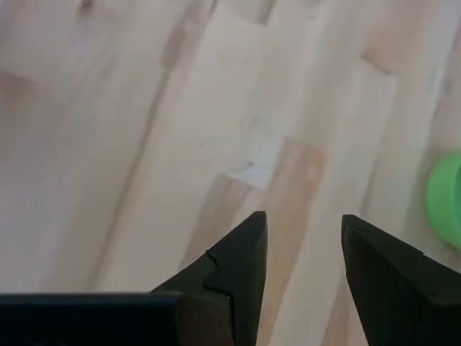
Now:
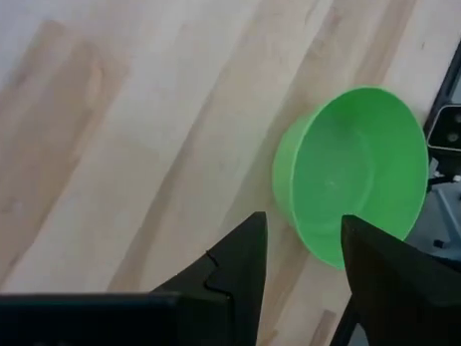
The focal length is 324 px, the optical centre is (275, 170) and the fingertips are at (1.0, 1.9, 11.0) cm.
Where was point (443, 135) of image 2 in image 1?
out of view
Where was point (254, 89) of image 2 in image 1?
[402, 147]
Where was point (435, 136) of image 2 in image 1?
out of view
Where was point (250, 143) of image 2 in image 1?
[406, 185]
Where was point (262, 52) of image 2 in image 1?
[403, 120]
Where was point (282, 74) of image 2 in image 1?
[419, 132]
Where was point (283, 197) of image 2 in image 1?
[443, 223]
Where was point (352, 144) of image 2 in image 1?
out of view
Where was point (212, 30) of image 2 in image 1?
[370, 114]
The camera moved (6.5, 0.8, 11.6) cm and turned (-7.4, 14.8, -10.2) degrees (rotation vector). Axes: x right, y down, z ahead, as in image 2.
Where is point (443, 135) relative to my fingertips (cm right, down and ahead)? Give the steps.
Same point in image 1: out of view, so can't triangulate
Depth ≈ 27.6 cm
Right of the camera ≈ 14.5 cm
Down from the camera ≈ -3.1 cm
From the fingertips = (right, down, depth) − fingertips = (14.5, -3.1, 27.6) − (1.0, 1.9, 11.0) = (13.5, -5.0, 16.6) cm
Between the fingers? no
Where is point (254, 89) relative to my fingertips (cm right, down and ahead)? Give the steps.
Same point in image 1: (402, 147)
Lens distortion: small
With the camera's turn undone = (402, 147) rotated by (7.4, -14.8, 10.2) degrees = (319, 122)
Shift in x = 319 − 254 = 65 px
Pixels from centre = 319 − 275 = 44 px
Depth = (focal length × move right − pixels from centre × move ahead) / shift = (324 × 6.5 − 44 × 11.6) / 65 = (2106 − 510.4) / 65 = 1595.6 / 65 = 24.5 cm
Right of the camera = (x − centre x) × depth / focal length = (254 − 275) × 24.5 / 324 = -1.6 cm
Down from the camera = (y − centre y) × depth / focal length = (89 − 170) × 24.5 / 324 = -6.1 cm
From the fingertips = (right, down, depth) − fingertips = (-1.6, -6.1, 24.5) − (1.0, 1.9, 11.0) = (-2.6, -8.0, 13.5) cm
Between the fingers? no
